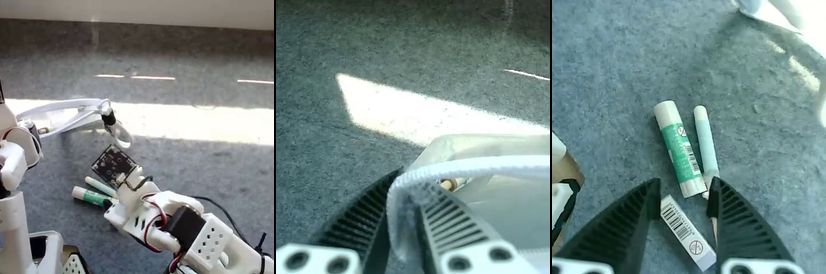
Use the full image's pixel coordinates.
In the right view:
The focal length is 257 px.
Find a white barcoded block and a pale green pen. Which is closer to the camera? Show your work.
White barcoded block: pixel (684, 231), depth ≈ 19.2 cm
Pale green pen: pixel (704, 143), depth ≈ 21.4 cm
Depths: 19.2 < 21.4
Closer: white barcoded block
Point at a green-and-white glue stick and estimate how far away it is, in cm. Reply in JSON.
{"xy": [677, 145], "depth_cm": 20.5}
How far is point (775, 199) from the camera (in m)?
0.210
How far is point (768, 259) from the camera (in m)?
0.078
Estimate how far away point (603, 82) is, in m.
0.238
